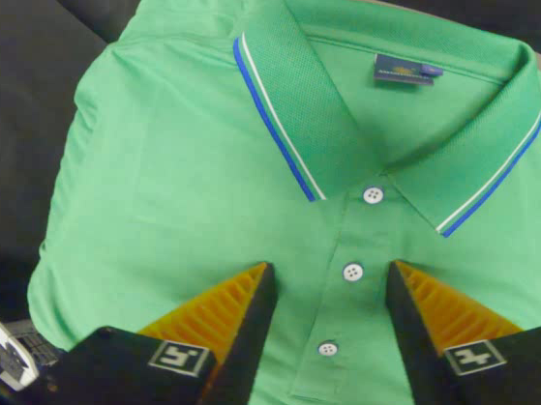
- How far off is the spot at x=158, y=213 from whoever took this picture, in cm? Format: JSON
- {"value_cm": 15.4}
- Where in the image can you see a dark label? Format: JSON
- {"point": [405, 70]}
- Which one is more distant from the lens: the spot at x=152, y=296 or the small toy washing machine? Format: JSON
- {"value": null}
- Compute the norm of the vector from the spot at x=241, y=131 to the spot at x=528, y=25. Give it in cm. Format: JSON
- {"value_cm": 76.8}
